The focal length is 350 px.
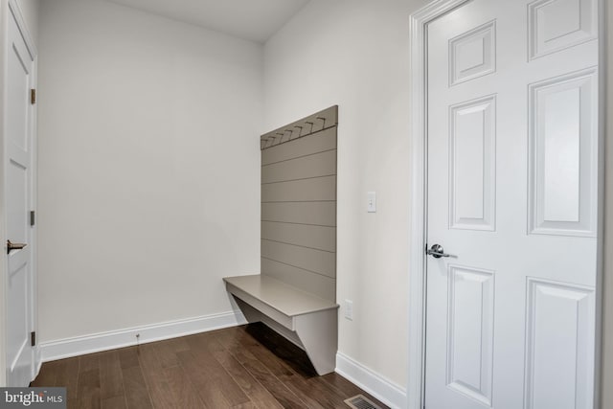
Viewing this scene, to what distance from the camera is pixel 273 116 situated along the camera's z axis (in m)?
3.35

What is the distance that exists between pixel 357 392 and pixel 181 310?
1.71 m

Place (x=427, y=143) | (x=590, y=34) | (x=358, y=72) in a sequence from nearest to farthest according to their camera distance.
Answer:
(x=590, y=34)
(x=427, y=143)
(x=358, y=72)

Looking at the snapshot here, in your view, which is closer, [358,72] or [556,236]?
[556,236]

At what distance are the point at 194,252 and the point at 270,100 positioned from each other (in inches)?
62.9

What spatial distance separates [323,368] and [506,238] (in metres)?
1.49

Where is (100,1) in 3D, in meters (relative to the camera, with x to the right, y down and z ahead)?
(-1.61, -1.59, 2.76)

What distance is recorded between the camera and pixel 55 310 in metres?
2.61

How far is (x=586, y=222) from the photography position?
1233 millimetres

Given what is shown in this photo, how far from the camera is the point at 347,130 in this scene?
2385 millimetres

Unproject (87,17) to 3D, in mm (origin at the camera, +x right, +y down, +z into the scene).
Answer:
(-1685, -1438, 2715)

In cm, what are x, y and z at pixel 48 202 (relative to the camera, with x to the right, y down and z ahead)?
(-189, -1, 258)

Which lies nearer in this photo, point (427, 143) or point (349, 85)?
point (427, 143)

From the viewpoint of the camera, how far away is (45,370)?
2.39 meters

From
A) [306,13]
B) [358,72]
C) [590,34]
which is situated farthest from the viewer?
[306,13]

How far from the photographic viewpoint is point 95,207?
2.76 metres

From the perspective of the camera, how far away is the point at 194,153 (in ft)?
10.4

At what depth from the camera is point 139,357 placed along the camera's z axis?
261cm

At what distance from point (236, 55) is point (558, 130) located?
287cm

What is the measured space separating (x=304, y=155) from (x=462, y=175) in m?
1.43

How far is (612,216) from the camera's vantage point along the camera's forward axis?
65 cm

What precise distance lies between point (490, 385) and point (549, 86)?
1257 mm

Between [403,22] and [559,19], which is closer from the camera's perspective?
[559,19]
